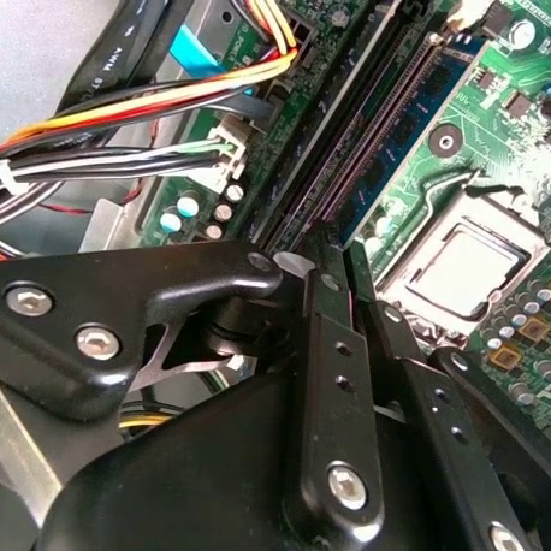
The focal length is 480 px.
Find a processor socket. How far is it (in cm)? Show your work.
Pixel: (463, 264)
Opposite edges: (417, 315), (511, 211)
Span in the image = √((511 − 417)² + (315 − 211)²) = 140 px
Actual span ≈ 5.5 cm
Depth = focal length × actual span / span in the image = 480 × 5.5 / 140 = 18.9 cm
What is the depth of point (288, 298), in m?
0.121
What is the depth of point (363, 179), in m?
0.167
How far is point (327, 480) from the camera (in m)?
0.067
